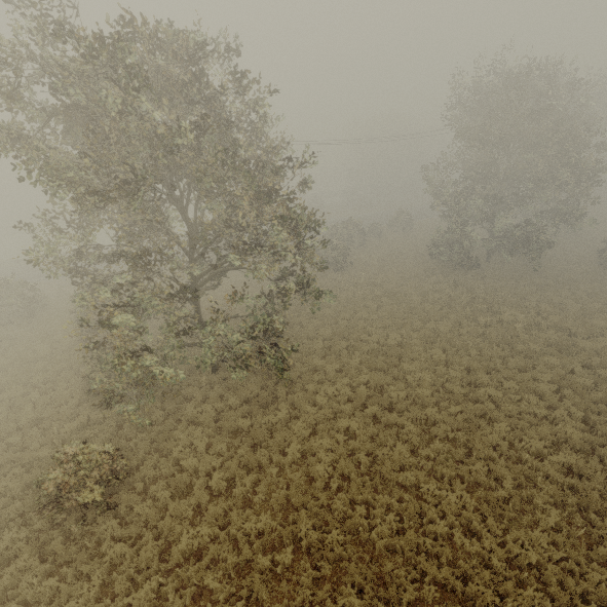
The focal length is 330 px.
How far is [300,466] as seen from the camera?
11488 mm

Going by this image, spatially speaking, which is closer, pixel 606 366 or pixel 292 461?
pixel 292 461

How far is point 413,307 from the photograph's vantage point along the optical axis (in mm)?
21350

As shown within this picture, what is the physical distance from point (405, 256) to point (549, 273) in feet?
37.2

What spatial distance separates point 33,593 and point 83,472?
2.81 m

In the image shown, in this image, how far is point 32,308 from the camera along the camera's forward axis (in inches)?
952

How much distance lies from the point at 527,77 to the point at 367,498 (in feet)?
81.3

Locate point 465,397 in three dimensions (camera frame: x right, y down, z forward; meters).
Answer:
(6.65, 3.88, 13.33)

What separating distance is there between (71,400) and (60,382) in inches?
85.4

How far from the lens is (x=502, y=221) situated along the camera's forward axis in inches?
962

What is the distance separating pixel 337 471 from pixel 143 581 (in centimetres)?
622

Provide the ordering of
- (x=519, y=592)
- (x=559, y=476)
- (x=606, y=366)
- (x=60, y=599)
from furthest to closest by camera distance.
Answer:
1. (x=606, y=366)
2. (x=559, y=476)
3. (x=60, y=599)
4. (x=519, y=592)

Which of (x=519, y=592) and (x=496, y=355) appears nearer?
(x=519, y=592)

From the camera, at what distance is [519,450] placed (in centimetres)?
1132

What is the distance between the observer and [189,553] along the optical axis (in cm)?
913

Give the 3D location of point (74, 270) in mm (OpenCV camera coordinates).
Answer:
(-9885, -1401, 14292)

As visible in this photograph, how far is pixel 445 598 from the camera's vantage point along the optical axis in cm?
783

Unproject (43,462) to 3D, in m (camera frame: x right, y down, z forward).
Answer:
(-9.13, 5.61, 11.49)

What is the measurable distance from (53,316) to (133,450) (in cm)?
1693

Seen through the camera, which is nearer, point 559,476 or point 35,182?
point 35,182

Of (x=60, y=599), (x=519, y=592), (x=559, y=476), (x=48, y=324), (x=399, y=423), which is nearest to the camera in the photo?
(x=519, y=592)

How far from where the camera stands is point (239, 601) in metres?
8.04
